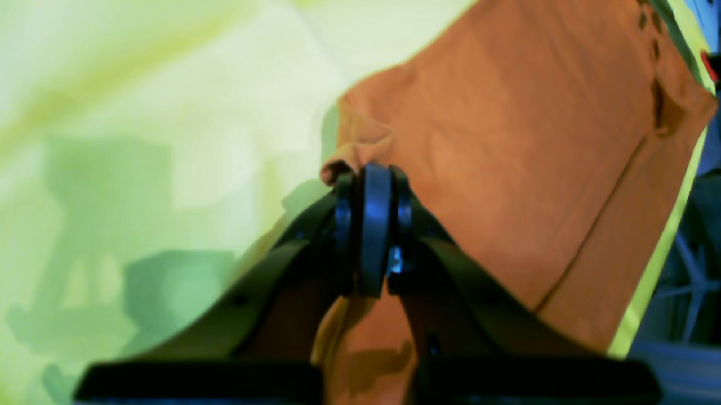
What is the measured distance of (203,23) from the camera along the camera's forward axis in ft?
0.488

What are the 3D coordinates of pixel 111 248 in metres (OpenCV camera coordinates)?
(-0.103, 0.017, 0.123)

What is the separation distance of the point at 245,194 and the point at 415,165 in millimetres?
104

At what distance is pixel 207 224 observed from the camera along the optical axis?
139 millimetres

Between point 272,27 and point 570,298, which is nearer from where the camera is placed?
point 272,27

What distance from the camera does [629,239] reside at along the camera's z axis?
28.0cm

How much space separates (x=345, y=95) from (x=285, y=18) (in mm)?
53

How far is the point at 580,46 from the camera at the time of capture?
29.9cm

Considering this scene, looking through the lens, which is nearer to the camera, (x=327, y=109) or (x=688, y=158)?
(x=327, y=109)

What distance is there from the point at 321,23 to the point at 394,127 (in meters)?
0.074

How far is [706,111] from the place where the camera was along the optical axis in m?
0.365

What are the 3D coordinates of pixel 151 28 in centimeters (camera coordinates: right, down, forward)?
(-9.8, -8.1, 13.8)

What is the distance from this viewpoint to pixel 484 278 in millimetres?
71

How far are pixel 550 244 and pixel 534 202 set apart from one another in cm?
3.6

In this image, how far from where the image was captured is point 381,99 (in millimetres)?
191

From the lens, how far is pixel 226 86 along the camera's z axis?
151 mm

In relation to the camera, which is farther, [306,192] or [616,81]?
[616,81]
